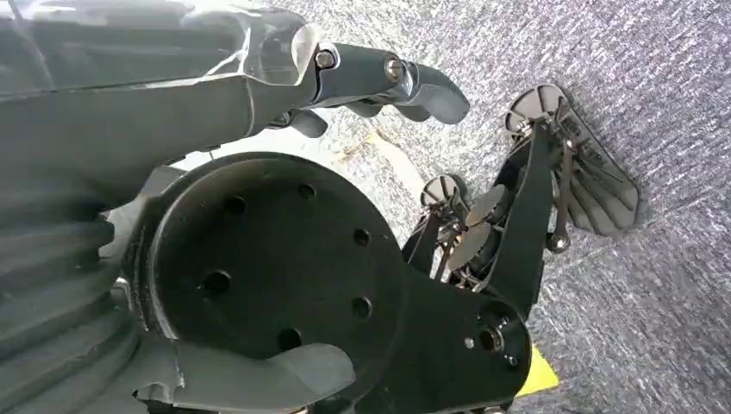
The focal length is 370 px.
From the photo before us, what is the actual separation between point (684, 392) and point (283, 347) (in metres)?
0.67

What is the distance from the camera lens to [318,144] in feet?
3.53

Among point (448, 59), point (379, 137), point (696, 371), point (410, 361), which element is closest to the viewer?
point (410, 361)

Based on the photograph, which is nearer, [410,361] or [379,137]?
[410,361]

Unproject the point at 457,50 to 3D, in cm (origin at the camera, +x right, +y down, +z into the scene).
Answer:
(16.2, -29.8, 69.2)

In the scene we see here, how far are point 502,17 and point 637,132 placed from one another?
0.28 metres

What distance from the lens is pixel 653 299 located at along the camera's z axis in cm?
53.4

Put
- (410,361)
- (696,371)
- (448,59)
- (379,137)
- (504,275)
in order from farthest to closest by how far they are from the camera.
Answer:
(379,137) → (448,59) → (696,371) → (504,275) → (410,361)

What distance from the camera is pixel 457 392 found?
21.7cm

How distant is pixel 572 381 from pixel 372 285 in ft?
2.20

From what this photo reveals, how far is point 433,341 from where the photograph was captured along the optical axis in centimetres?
22.1

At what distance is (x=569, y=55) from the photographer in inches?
21.51

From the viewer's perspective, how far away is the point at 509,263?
0.32 meters

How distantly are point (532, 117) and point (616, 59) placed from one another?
13.0cm

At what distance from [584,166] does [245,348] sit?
553mm

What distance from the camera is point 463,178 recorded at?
0.74 metres

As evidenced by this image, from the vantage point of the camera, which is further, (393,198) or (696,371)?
(393,198)

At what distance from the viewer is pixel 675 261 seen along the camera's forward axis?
50.5cm

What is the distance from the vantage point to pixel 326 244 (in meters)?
0.16

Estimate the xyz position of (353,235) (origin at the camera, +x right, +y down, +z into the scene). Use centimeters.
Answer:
(-0.8, 1.2, 17.2)

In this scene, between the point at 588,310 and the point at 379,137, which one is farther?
the point at 379,137

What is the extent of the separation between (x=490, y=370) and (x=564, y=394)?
0.56 meters

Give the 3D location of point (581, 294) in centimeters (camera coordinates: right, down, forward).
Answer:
(34.9, 14.3, 61.0)
